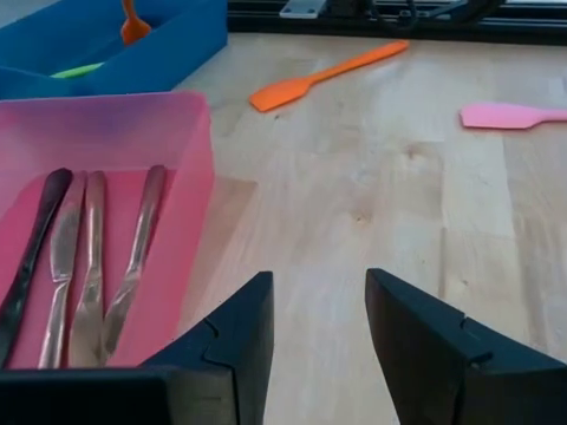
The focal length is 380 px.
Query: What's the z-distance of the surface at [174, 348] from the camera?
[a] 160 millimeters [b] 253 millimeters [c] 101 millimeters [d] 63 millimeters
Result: d
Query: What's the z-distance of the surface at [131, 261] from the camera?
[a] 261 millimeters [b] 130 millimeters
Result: a
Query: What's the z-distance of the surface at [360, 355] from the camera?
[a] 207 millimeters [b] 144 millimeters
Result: a
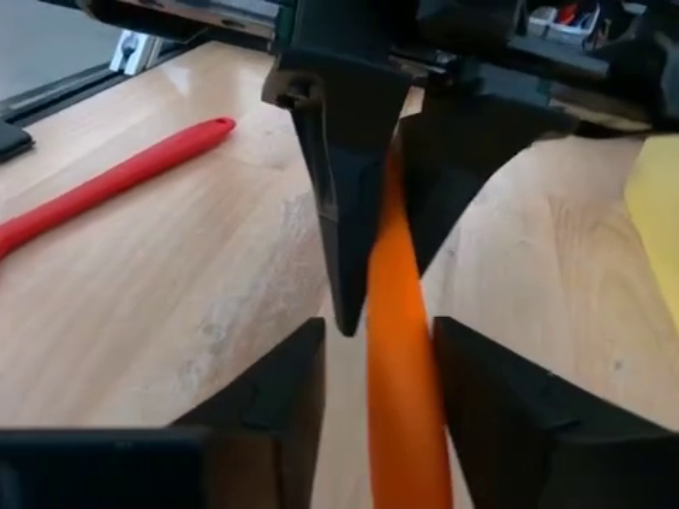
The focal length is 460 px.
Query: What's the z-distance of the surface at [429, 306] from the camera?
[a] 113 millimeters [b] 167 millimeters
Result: b
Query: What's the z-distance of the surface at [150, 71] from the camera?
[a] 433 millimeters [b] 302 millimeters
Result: b
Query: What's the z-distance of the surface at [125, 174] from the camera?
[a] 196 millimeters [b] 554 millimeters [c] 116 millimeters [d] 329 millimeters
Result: a
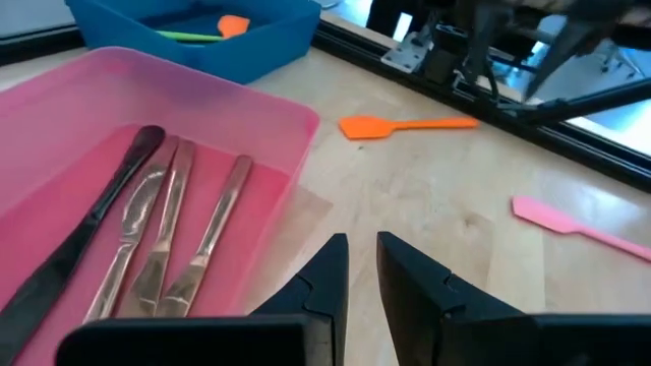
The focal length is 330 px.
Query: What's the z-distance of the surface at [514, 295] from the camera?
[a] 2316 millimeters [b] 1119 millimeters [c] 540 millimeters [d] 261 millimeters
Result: d
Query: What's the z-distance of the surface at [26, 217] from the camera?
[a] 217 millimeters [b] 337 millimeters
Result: a
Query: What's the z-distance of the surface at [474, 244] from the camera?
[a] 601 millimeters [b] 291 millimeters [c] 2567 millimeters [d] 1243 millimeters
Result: b
